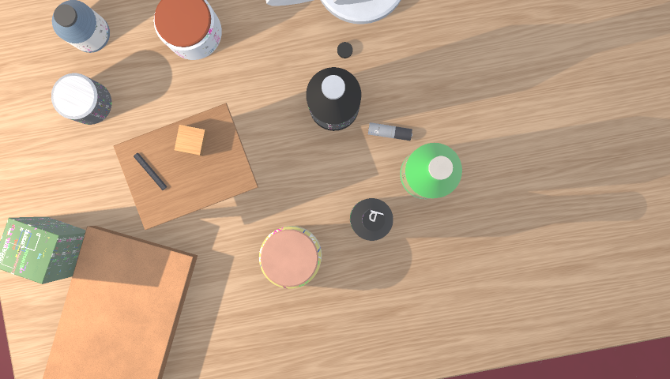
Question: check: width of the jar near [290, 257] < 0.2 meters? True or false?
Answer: true

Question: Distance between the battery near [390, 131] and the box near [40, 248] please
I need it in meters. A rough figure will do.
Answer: 0.5

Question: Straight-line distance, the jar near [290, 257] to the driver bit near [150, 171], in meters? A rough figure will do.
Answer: 0.2

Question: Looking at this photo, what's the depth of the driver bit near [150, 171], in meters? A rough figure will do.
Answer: 1.8

